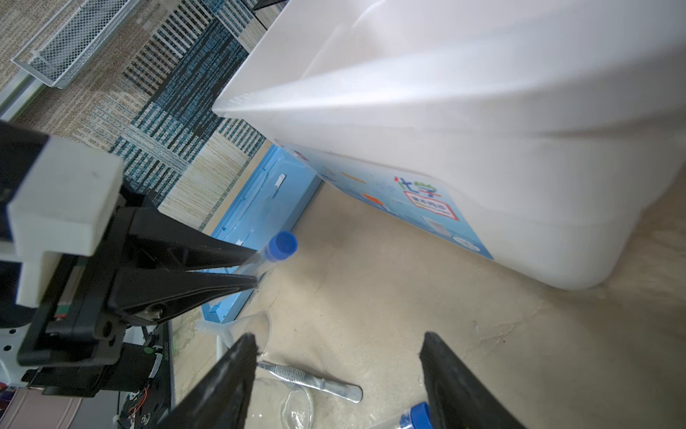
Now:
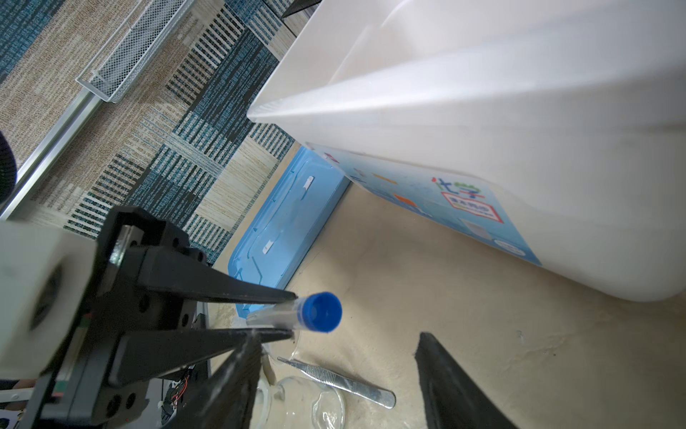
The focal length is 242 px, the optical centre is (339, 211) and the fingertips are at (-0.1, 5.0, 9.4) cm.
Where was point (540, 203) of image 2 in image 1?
[486, 202]
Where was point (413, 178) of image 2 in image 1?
[378, 177]
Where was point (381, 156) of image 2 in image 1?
[346, 155]
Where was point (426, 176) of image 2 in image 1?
[389, 176]
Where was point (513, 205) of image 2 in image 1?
[465, 204]
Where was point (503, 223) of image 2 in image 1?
[459, 220]
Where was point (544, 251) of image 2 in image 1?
[494, 246]
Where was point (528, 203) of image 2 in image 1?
[476, 202]
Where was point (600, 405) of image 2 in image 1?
[541, 385]
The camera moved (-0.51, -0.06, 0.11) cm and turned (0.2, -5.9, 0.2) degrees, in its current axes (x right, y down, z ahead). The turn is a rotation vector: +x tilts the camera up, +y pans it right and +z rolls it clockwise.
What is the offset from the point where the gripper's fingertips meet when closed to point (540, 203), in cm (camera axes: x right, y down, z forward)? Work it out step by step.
In image 1: (486, 202)
Lens distortion: small
Corrected for the turn = (486, 202) rotated by (-0.2, 5.9, -0.2) degrees = (522, 202)
Shift in x = 522 - 540 = -18 px
Pixels from centre = 522 - 339 = 183 px
Depth = (focal length * move right - pixels from centre * move ahead) / shift = (242 * (-0.51) - 183 * 0.11) / (-18) = (-123.42 - 20.13) / (-18) = -143.55 / (-18) = 8.0 cm
Right of the camera = (x - centre x) * depth / focal length = (540 - 339) * 8.0 / 242 = 6.6 cm
Down from the camera = (y - centre y) * depth / focal length = (203 - 211) * 8.0 / 242 = -0.3 cm
Offset = (right, down, depth) - fingertips = (6.6, -0.3, 8.0) - (-0.1, 5.0, 9.4) = (6.7, -5.3, -1.4) cm
Between the fingers? no
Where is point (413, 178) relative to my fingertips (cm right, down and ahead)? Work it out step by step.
In image 1: (378, 177)
Lens distortion: small
Corrected for the turn = (378, 177) rotated by (-0.2, 5.9, -0.2) degrees = (404, 177)
Shift in x = 404 - 413 = -9 px, too small to triangulate
Depth ~ 14.0 cm
Right of the camera = (x - centre x) * depth / focal length = (413 - 339) * 14.0 / 242 = 4.3 cm
Down from the camera = (y - centre y) * depth / focal length = (178 - 211) * 14.0 / 242 = -1.9 cm
Offset = (right, down, depth) - fingertips = (4.3, -1.9, 14.0) - (-0.1, 5.0, 9.4) = (4.4, -6.9, 4.6) cm
Between the fingers? no
